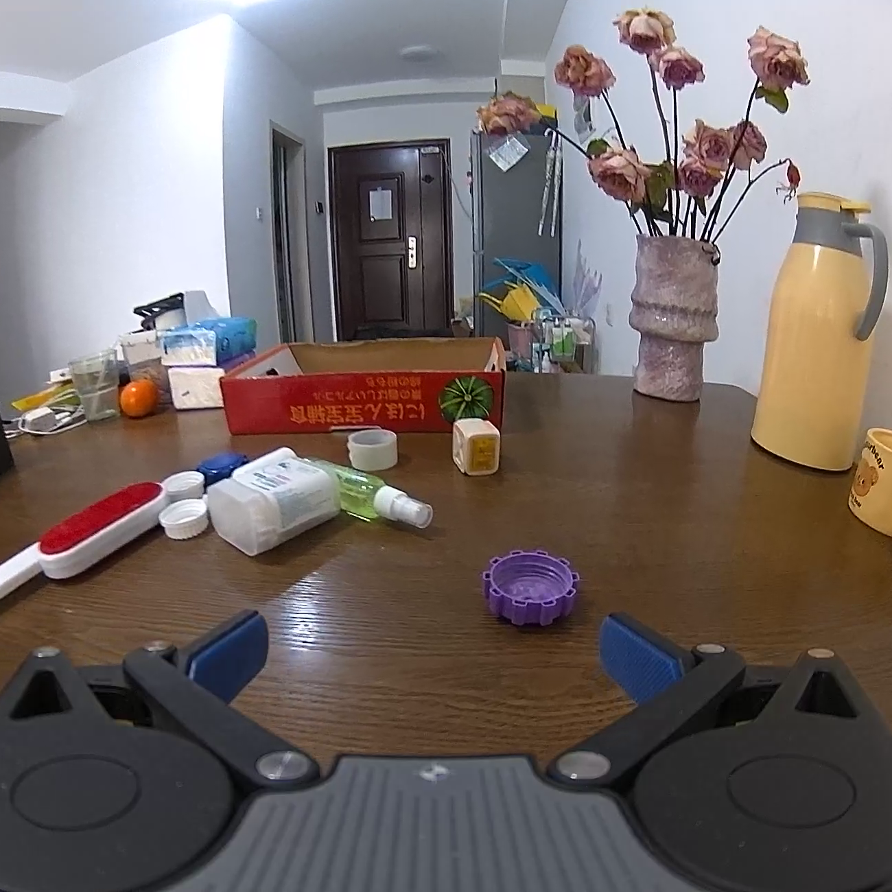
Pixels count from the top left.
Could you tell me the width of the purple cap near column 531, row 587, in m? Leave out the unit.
0.054
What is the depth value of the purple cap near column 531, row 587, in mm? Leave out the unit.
282
